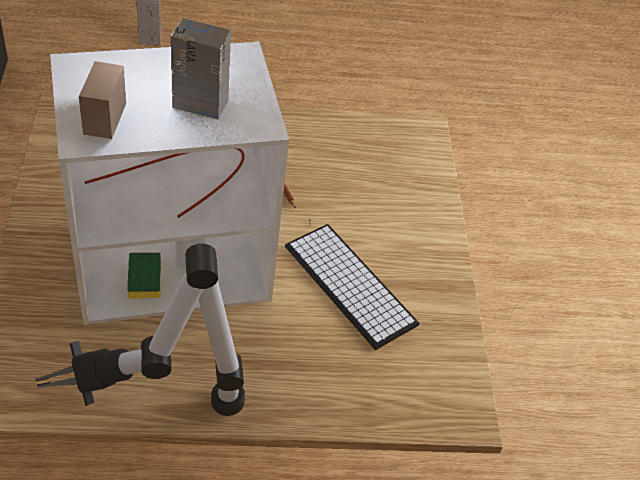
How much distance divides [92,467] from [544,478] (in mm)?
1265

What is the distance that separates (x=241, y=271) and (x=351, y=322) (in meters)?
0.287

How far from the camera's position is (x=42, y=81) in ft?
11.537

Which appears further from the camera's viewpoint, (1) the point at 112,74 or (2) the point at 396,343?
(2) the point at 396,343

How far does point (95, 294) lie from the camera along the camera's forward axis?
208.5 cm

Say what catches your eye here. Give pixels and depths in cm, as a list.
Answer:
- keyboard [352, 286]: 217.1 cm
- sponge [144, 275]: 209.5 cm

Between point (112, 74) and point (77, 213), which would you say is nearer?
point (112, 74)

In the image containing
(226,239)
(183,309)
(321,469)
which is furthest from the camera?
(321,469)

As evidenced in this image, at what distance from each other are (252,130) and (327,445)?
674 mm

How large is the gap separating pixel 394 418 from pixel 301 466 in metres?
0.692

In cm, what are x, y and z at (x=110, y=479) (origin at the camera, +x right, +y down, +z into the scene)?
(-56.6, 64.7, 249.4)

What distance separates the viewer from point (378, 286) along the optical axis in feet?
7.149

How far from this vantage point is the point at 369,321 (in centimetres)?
210.9

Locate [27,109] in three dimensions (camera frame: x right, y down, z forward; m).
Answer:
(-1.079, -0.481, 3.407)

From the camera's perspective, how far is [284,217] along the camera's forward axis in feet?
7.595

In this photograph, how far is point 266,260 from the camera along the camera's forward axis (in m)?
2.080

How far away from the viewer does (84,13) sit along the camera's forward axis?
381.8 centimetres

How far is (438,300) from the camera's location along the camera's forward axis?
2.192 meters
